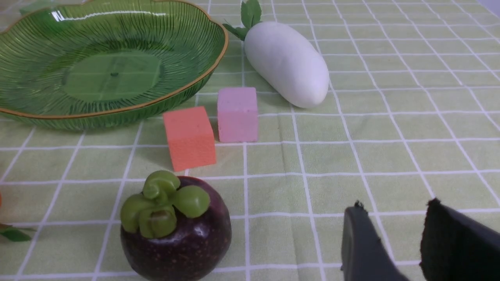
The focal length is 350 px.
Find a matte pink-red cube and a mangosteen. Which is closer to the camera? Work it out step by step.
Matte pink-red cube: pixel (236, 100), depth ≈ 29.9 cm
Mangosteen: pixel (176, 233), depth ≈ 19.0 cm
Comparison: 19.0 < 29.9
Closer to the camera: mangosteen
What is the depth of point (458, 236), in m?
0.098
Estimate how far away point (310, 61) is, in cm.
32.2
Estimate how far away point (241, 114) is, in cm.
29.3
